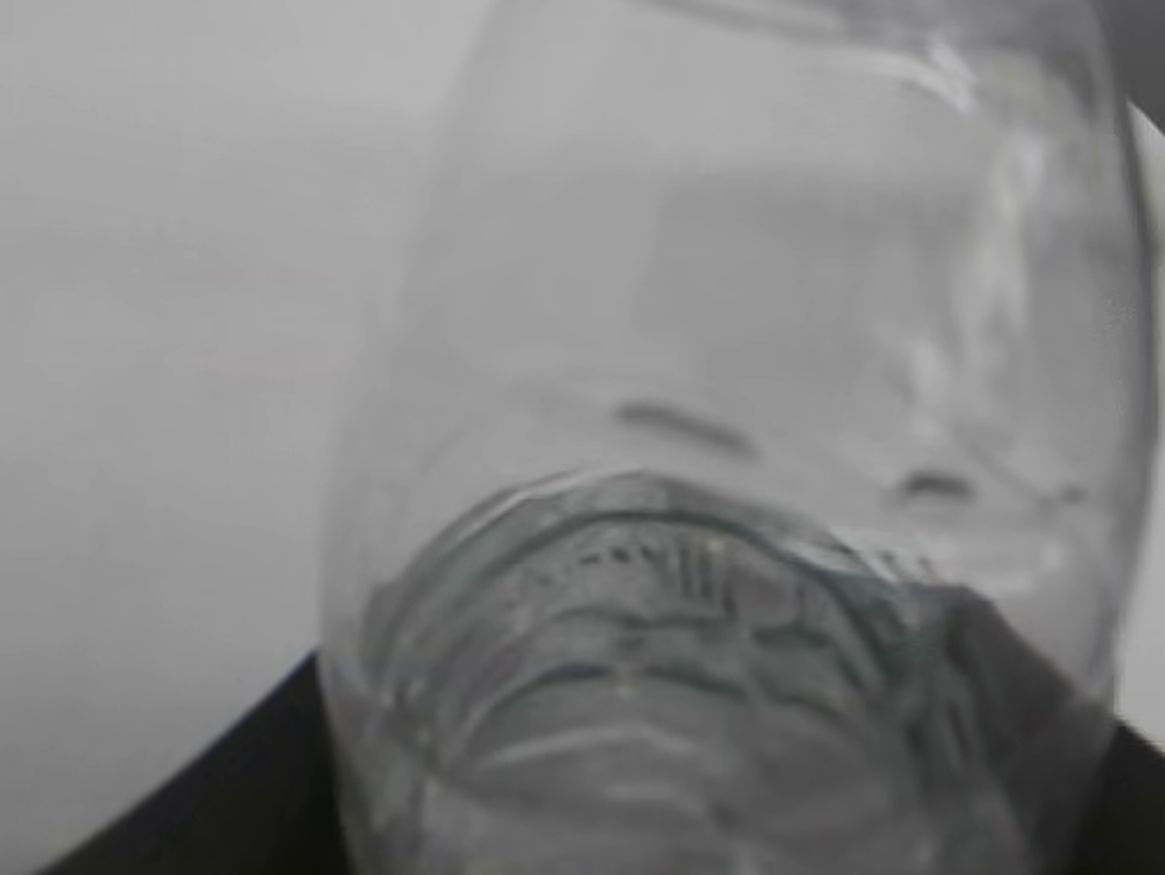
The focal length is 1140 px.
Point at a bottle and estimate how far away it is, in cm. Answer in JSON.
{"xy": [743, 483], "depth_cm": 24.7}
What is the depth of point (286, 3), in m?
0.458
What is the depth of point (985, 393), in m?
0.294
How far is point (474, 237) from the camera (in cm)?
32.1
